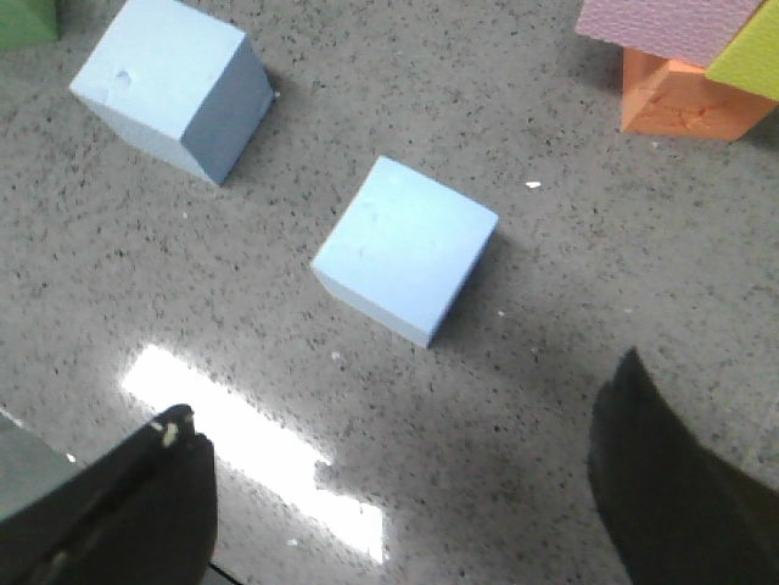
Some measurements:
measured fingertip distance to the green cube - 0.334 m.
